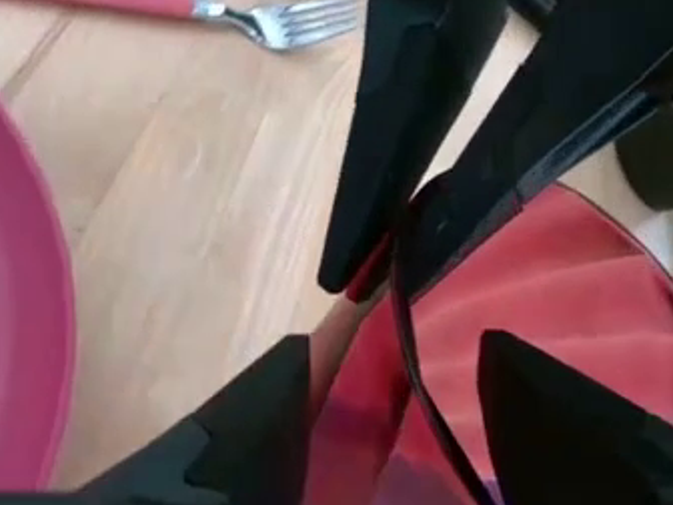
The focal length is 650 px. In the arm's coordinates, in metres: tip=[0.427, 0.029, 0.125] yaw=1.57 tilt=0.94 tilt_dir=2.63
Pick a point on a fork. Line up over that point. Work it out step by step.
Fork: at (287, 27)
Spot straight below the gripper: (383, 363)
Offset right in the image ≈ 0.042 m (measured parallel to the ground, though from here the point appears left of the landing spot)
Offset up in the image ≈ 0.185 m
Image right, in the arm's axes = (cos(yaw), sin(yaw)) = (cos(1.57), sin(1.57)) = (0.001, 1.000)
Image up, in the arm's axes = (-sin(yaw), cos(yaw)) = (-1.000, 0.001)
Move = offset right * image right + offset up * image up = 0.042 * (0.001, 1.000) + 0.185 * (-1.000, 0.001) = (-0.185, 0.042) m
New position = tip + move = (0.427, 0.029) + (-0.185, 0.042) = (0.242, 0.071) m
Distance to move = sqrt((-0.185)^2 + 0.042^2) = 0.190 m
Lined up before the move (within 0.02 m)? 0.190 >= 0.02, so no
